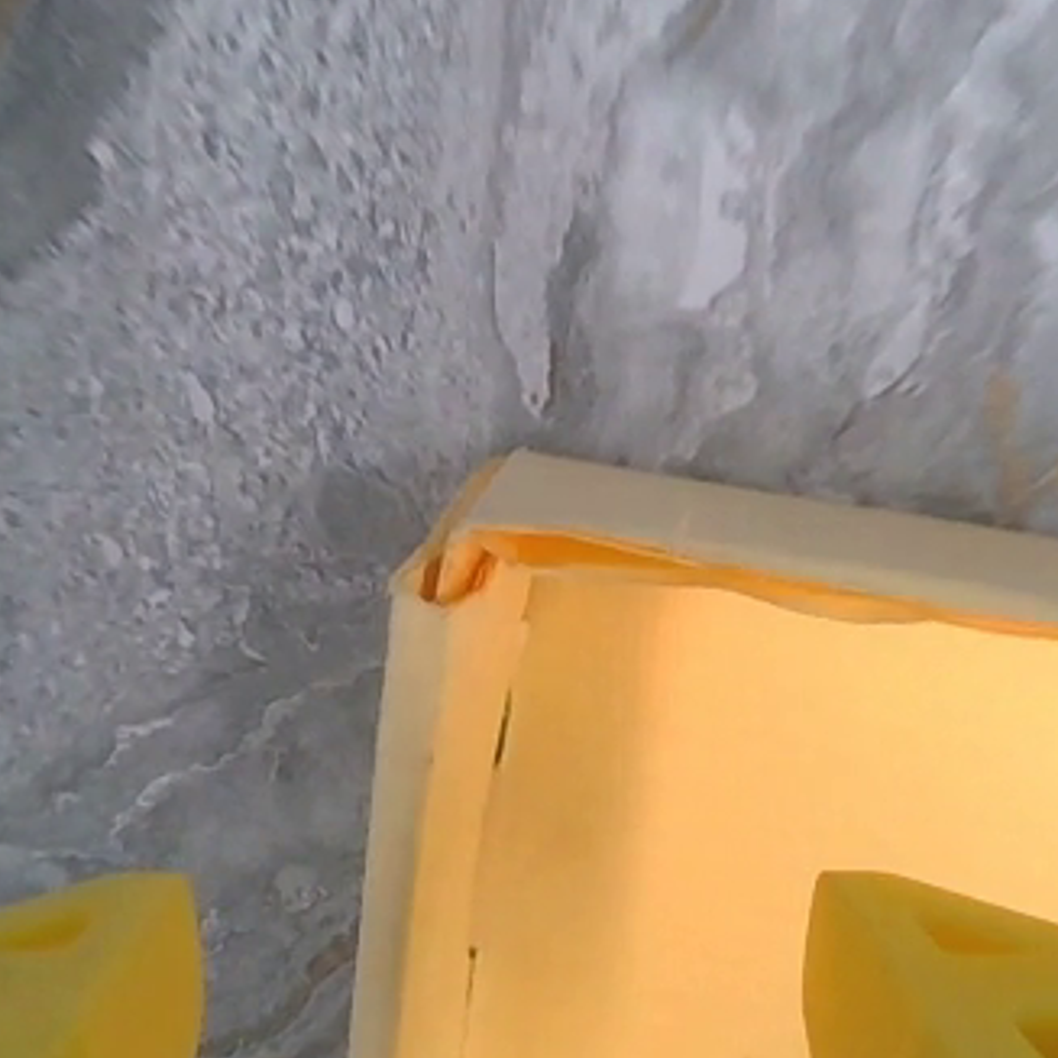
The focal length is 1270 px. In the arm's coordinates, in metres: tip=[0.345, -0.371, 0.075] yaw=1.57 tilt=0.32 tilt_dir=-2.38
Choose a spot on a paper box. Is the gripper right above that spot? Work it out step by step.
Paper box: at (920, 794)
Spot straight below the gripper: (606, 675)
Offset right in the image ≈ 0.035 m
Offset up in the image ≈ -0.012 m
Image right, in the arm's axes = (cos(yaw), sin(yaw)) = (cos(1.57), sin(1.57)) = (0.001, 1.000)
Image up, in the arm's axes = (-sin(yaw), cos(yaw)) = (-1.000, 0.001)
Move = offset right × image right + offset up × image up = 0.035 × (0.001, 1.000) + (-0.012) × (-1.000, 0.001) = (0.012, 0.035) m
New position = tip + move = (0.345, -0.371) + (0.012, 0.035) = (0.357, -0.336) m
Length of the move = √(0.012² + 0.035²) = 0.037 m
Lined up (within 0.02 m)? 0.037 ≥ 0.02, so no
